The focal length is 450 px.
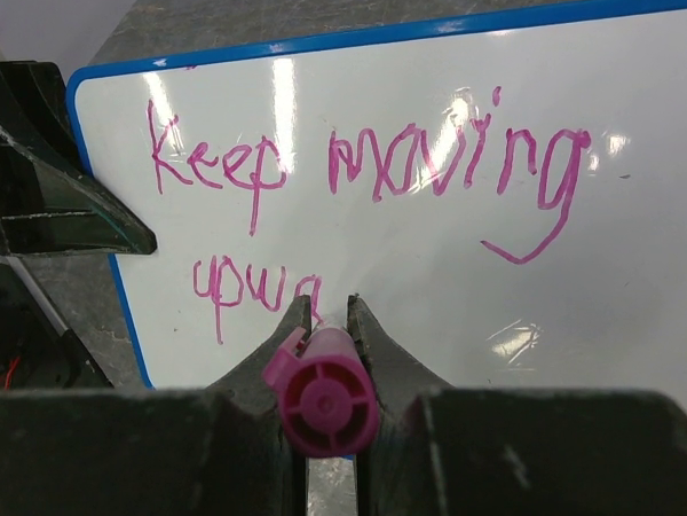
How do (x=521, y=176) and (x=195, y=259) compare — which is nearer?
(x=521, y=176)

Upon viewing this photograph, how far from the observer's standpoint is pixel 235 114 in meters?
0.200

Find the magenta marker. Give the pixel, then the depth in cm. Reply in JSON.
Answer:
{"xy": [320, 400], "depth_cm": 7.1}

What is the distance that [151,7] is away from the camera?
0.550 metres

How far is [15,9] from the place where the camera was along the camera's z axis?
54.8 cm

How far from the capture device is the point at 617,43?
137 mm

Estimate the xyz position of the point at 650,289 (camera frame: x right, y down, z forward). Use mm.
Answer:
(107, 11, 156)

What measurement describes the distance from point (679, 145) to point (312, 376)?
0.458 feet

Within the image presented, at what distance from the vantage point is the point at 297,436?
0.069 metres

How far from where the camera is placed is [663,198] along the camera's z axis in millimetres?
146

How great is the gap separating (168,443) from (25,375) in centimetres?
46.6

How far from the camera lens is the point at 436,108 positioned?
165 millimetres

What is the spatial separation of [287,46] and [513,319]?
14.3cm

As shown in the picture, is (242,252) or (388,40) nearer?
(388,40)

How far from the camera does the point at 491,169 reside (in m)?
0.165

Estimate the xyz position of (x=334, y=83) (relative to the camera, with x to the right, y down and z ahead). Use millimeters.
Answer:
(-3, -70, 177)

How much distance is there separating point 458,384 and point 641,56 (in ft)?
0.461
